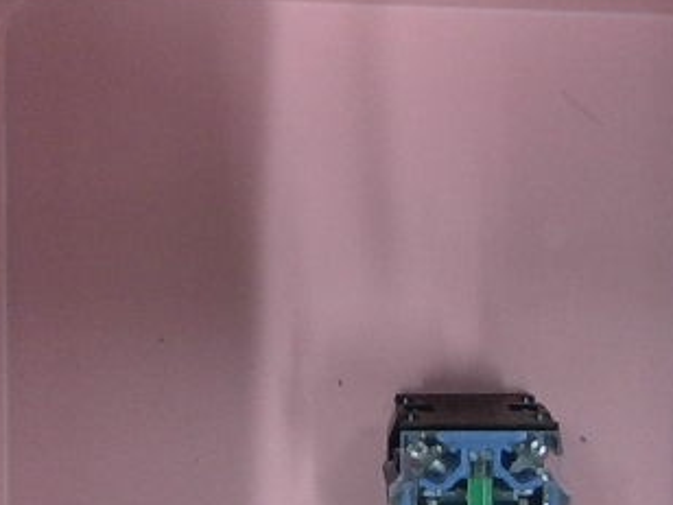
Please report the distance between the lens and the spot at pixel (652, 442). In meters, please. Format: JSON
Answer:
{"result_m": 0.234}
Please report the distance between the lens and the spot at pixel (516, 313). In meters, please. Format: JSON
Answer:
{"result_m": 0.230}
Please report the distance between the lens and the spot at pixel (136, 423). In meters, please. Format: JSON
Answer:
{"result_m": 0.231}
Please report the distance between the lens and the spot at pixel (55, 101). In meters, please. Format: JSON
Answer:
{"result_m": 0.220}
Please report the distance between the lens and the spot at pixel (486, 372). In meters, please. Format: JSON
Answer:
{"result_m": 0.232}
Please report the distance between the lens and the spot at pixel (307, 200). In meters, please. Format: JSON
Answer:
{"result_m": 0.225}
